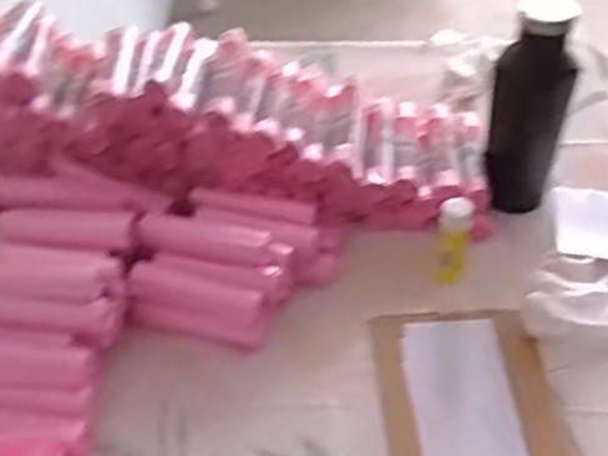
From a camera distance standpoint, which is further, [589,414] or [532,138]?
[532,138]

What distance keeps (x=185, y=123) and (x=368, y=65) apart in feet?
1.159

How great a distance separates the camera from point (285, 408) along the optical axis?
62.6cm

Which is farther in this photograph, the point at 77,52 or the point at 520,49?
the point at 77,52

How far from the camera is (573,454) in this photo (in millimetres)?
595

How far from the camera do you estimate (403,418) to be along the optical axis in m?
0.617

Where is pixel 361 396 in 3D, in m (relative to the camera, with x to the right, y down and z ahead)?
(0.047, 0.136, 0.629)

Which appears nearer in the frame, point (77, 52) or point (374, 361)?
point (374, 361)

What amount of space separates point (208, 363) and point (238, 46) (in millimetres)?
304

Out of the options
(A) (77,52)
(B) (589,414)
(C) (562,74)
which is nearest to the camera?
(B) (589,414)

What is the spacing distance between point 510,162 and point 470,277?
0.118 meters

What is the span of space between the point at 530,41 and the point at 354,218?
0.747 ft

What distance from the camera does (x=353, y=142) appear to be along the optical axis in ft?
2.414

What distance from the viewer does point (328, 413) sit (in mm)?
622

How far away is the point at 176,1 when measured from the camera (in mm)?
1859

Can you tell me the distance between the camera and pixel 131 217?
26.65 inches

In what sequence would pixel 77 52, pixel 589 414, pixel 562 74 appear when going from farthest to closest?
pixel 77 52 > pixel 562 74 > pixel 589 414

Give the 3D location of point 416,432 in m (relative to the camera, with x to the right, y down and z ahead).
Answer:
(0.088, 0.159, 0.607)

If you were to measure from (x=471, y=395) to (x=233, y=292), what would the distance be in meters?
0.212

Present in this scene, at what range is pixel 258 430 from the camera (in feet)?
2.011

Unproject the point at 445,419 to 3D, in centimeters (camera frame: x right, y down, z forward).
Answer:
(11.1, 15.0, 61.4)

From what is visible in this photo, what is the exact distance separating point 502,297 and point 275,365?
0.207 meters

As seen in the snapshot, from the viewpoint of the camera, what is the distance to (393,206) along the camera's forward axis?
744mm
